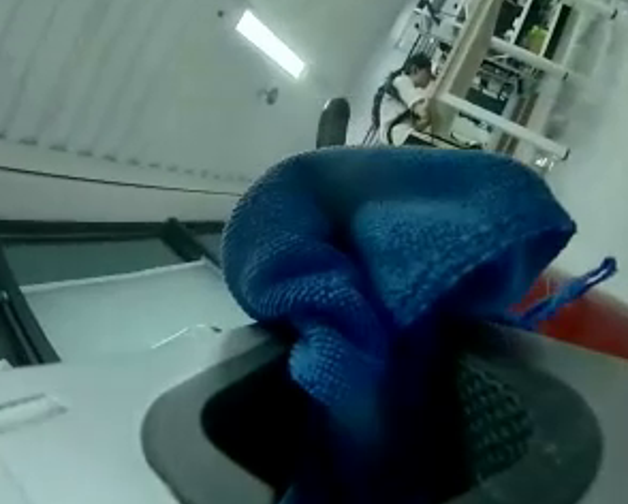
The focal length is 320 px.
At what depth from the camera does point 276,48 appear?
8.492 feet

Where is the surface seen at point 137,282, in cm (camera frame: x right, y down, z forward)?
(-120.3, 25.0, 222.4)

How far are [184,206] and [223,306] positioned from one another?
3.902 feet

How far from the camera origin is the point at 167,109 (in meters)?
2.561

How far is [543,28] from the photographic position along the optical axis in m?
2.513

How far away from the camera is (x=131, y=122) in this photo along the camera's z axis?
7.759ft

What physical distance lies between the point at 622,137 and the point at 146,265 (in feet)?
9.653

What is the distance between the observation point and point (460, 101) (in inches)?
50.20

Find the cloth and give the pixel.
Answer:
(381, 263)

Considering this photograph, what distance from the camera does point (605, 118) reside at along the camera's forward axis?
0.830 m

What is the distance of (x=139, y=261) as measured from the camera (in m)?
2.525

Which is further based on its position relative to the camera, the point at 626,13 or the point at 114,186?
the point at 114,186

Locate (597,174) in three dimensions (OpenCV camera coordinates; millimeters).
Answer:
(928, -205, 797)

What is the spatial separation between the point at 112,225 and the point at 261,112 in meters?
2.008

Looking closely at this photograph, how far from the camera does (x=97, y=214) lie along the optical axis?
2.378 m

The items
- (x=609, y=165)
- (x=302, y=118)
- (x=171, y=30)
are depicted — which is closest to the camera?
(x=609, y=165)

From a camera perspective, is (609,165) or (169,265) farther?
(169,265)

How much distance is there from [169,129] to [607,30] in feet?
11.028
